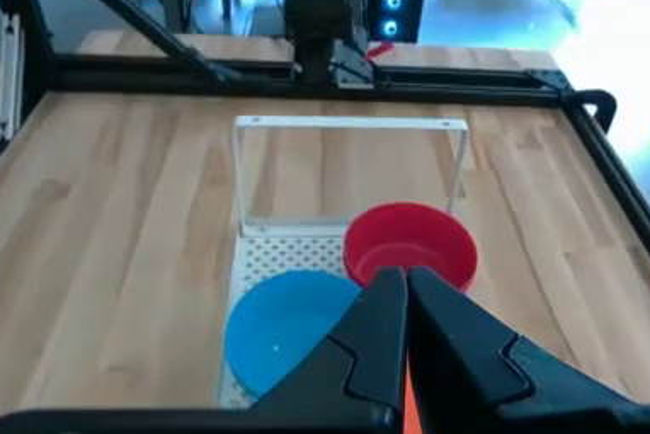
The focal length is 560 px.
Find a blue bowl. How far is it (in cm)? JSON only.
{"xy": [290, 308], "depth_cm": 47.2}
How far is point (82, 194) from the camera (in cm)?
59.5
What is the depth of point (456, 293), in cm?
9.1
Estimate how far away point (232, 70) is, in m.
0.758
